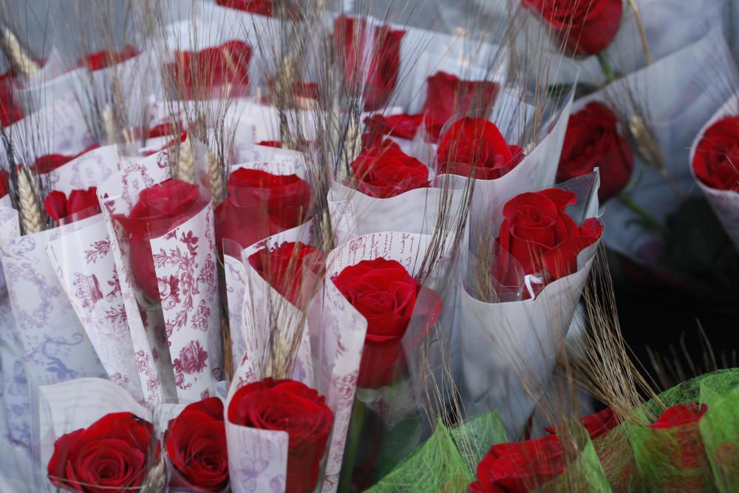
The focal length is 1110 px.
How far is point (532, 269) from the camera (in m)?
0.628
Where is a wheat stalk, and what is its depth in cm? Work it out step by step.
Location: (28, 204)
Edges: (24, 168), (32, 232)
Span in pixels = √((32 - 24)² + (232 - 168)²) = 64 px
Actual span ≈ 4.1 cm
Depth = focal length · actual span / span in pixels = 1110 · 4.1 / 64 = 71.1 cm
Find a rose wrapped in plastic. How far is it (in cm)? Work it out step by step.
Location: (383, 314)
Edges: (382, 258), (385, 385)
Span in pixels = √((385 - 382)² + (385 - 258)²) = 127 px
Actual span ≈ 6.8 cm
Depth = focal length · actual span / span in pixels = 1110 · 6.8 / 127 = 59.4 cm
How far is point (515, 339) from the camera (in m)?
0.618
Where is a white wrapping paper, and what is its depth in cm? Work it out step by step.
Location: (521, 335)
Edges: (472, 415), (598, 182)
Span in pixels = √((598 - 472)² + (415 - 182)²) = 265 px
Actual span ≈ 14.9 cm
Depth = focal length · actual span / span in pixels = 1110 · 14.9 / 265 = 62.4 cm
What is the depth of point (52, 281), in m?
0.687
